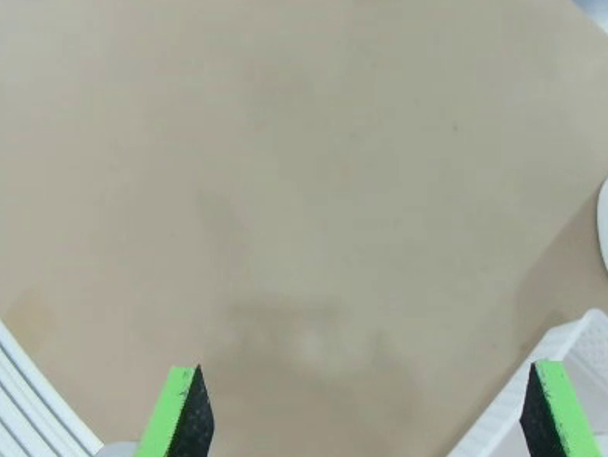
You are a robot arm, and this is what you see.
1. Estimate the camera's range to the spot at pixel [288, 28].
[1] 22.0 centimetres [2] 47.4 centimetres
2
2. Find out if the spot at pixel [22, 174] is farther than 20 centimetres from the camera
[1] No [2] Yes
2
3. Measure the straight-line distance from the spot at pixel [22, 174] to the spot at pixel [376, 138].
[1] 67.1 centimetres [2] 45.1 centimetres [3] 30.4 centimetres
3
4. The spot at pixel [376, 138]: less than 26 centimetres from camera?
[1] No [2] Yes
1
